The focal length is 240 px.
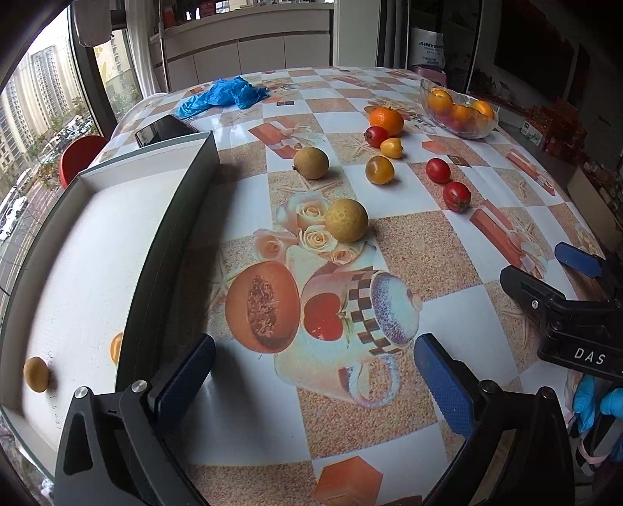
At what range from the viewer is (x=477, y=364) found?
0.10m

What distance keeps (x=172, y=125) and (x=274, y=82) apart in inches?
9.32

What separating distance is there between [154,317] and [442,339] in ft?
0.51

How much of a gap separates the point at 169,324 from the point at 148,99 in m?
1.39

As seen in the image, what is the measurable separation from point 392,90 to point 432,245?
0.39 m

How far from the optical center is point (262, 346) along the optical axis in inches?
4.48

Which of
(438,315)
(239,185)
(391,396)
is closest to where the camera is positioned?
(391,396)

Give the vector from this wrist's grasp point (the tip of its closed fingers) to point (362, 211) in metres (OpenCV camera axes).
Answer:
(0.028, -0.067, 0.005)

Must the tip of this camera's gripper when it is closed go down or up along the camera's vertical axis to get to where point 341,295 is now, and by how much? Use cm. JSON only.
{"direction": "up", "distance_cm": 1.9}

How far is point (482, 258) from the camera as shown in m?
0.14

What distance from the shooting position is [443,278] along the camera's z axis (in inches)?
5.24

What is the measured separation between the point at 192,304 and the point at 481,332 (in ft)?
0.56

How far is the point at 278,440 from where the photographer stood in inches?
3.47

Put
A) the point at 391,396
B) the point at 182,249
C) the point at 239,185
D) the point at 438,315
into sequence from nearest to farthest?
the point at 391,396
the point at 438,315
the point at 182,249
the point at 239,185

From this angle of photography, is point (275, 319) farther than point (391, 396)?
Yes

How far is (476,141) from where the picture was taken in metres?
0.25

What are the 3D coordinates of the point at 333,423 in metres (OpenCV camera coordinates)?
(0.009, 0.072, 0.093)

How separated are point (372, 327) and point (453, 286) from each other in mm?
60

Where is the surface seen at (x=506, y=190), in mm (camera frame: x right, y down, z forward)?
(210, -83, 190)

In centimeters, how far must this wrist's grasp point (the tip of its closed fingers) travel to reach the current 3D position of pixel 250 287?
4.2

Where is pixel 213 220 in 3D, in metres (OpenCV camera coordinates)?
(-0.073, -0.034, 0.161)

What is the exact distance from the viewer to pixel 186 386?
0.248 feet

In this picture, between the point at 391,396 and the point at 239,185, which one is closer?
the point at 391,396

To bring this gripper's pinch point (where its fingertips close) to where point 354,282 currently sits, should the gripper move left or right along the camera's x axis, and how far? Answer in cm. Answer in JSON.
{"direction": "right", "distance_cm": 2.3}

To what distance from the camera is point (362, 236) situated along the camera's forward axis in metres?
0.15

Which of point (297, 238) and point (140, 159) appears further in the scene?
point (140, 159)

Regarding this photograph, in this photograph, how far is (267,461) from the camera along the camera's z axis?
8.2cm
